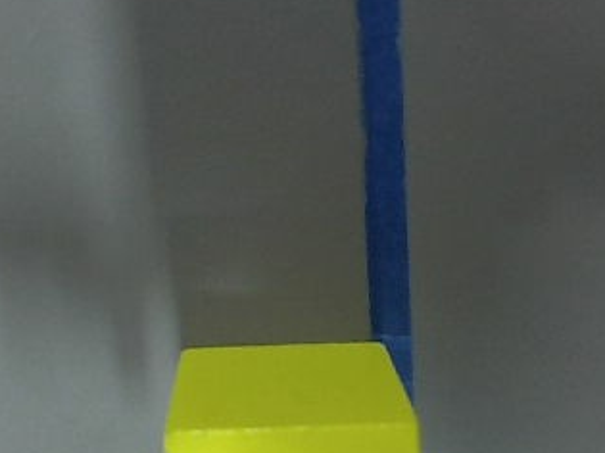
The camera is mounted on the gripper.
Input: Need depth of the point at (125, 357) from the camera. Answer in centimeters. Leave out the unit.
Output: 22
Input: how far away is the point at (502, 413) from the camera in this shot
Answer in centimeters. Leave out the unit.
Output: 22
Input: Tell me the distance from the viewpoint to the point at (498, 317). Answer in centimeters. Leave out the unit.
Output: 22
